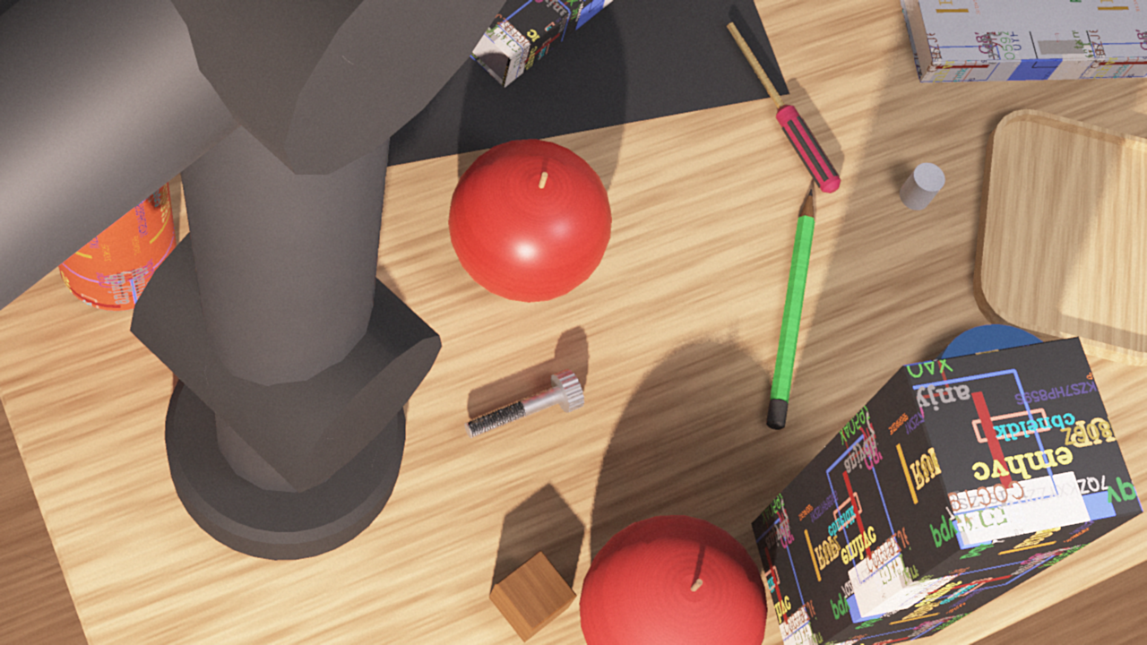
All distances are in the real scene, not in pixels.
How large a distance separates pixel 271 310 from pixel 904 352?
391mm

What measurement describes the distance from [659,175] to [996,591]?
274 millimetres

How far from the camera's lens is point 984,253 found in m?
0.813

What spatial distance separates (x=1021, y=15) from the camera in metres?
0.864

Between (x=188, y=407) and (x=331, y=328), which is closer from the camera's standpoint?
(x=331, y=328)

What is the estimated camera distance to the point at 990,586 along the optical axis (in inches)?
25.04

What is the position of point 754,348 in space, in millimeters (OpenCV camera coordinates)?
(88, 12, 782)

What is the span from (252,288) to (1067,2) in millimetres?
556

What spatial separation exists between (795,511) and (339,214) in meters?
0.306

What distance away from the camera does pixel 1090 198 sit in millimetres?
846

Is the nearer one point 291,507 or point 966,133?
point 291,507

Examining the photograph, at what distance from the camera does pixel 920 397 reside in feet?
1.836

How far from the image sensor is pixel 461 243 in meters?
0.731

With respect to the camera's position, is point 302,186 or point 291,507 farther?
point 291,507

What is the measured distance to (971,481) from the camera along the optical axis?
55.0 cm

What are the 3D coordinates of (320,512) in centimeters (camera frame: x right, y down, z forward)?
(-10.7, 8.0, 67.8)

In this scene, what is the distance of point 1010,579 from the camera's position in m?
0.630
